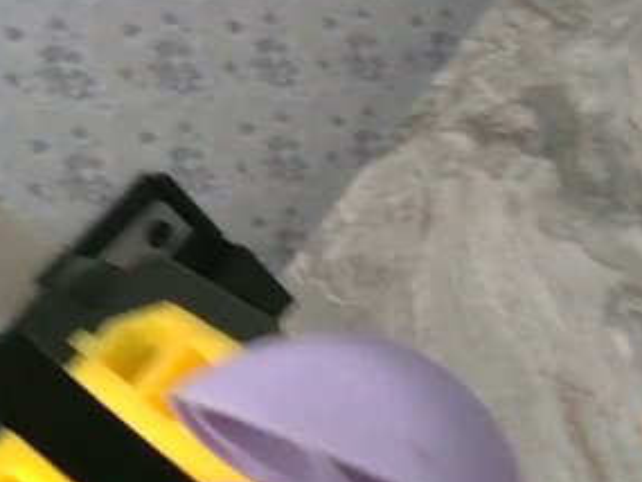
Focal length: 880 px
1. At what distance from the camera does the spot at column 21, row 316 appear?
16 centimetres.
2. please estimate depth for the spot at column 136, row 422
13 centimetres.
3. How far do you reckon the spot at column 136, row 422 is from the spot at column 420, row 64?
72 centimetres.
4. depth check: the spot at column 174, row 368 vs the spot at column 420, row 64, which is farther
The spot at column 420, row 64.
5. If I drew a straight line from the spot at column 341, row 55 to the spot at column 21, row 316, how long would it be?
65 centimetres.
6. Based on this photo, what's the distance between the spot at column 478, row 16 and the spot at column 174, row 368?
75 centimetres.
